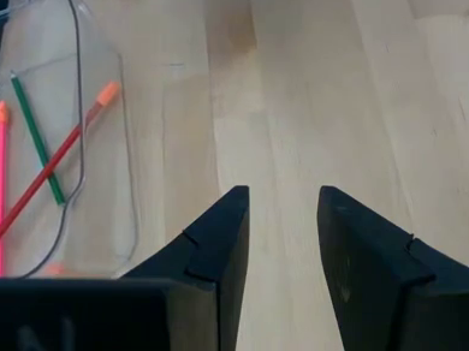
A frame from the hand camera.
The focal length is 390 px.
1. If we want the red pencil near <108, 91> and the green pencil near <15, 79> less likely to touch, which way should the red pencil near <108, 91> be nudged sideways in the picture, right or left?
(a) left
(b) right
(b)
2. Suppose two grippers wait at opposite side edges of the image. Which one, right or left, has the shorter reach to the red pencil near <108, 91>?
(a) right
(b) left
(b)
